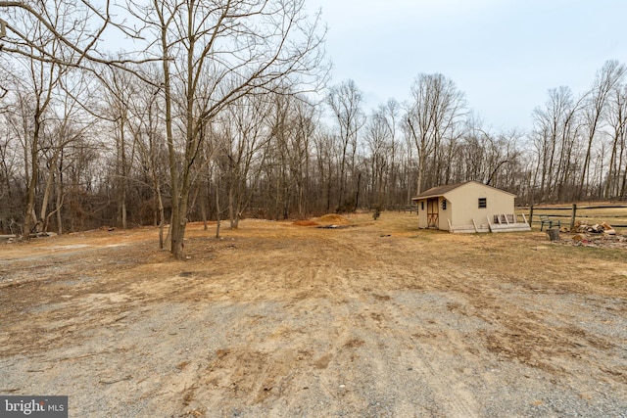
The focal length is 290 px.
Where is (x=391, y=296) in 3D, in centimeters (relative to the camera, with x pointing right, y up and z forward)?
(134, -150, 498)

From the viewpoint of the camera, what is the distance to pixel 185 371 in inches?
104

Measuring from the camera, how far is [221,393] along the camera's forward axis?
7.62 ft

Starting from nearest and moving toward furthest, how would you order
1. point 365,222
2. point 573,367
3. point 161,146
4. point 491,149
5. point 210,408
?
point 210,408 → point 573,367 → point 161,146 → point 365,222 → point 491,149

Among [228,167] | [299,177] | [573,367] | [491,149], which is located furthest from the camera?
[491,149]

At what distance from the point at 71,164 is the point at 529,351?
95.8ft

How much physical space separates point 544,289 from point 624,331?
186 centimetres

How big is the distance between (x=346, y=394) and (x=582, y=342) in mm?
2779

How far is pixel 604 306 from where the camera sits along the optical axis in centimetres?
421

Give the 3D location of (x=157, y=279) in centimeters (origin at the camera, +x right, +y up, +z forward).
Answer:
(-338, -152, 624)

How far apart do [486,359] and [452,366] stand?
401 mm

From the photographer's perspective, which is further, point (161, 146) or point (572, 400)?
point (161, 146)

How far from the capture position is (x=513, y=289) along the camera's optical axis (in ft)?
17.2

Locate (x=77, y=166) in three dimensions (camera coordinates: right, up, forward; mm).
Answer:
(-20285, 3627, 24875)

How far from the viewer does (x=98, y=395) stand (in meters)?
2.29

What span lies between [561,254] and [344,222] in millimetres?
16435

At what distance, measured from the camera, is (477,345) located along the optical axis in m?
3.11

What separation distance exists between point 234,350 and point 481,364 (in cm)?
243

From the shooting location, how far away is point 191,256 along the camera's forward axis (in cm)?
898

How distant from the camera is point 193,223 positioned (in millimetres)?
23719

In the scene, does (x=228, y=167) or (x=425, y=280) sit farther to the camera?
(x=228, y=167)

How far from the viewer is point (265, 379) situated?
8.24 ft

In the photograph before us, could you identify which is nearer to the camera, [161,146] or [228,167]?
[161,146]
